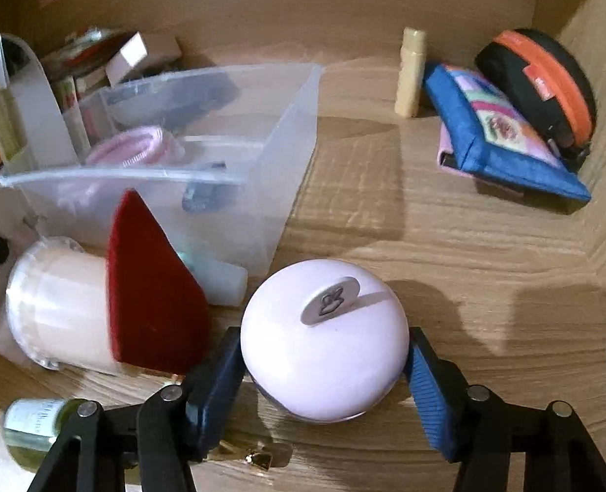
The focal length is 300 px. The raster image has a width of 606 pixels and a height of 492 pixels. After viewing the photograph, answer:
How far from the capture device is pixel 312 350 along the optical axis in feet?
0.287

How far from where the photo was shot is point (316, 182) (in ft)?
0.750

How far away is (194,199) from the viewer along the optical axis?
130 mm

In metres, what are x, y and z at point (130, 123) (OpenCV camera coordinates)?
(-0.201, -0.144, 0.291)

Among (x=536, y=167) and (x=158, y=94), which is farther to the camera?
(x=158, y=94)

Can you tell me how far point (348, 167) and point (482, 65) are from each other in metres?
0.187

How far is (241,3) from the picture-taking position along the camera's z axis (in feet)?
0.882

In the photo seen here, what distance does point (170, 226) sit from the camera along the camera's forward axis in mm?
151

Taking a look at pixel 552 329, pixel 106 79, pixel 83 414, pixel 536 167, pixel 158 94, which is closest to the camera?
pixel 83 414

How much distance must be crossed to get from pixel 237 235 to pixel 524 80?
0.237m

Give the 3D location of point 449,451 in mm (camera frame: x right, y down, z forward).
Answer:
(36, 52, 57)

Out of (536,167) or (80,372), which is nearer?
(80,372)

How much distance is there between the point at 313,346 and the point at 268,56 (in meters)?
0.353

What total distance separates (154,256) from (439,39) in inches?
13.92

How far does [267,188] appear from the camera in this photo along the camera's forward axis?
140mm

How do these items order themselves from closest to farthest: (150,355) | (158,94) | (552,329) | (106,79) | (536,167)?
(150,355)
(552,329)
(536,167)
(158,94)
(106,79)

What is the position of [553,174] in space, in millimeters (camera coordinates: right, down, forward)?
(182, -56, 162)

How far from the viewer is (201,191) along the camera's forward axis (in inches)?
4.90

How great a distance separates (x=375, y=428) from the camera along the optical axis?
11.2 centimetres

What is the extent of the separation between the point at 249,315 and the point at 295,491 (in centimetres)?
7.8

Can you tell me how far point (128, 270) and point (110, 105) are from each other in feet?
0.934

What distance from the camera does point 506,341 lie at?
132mm
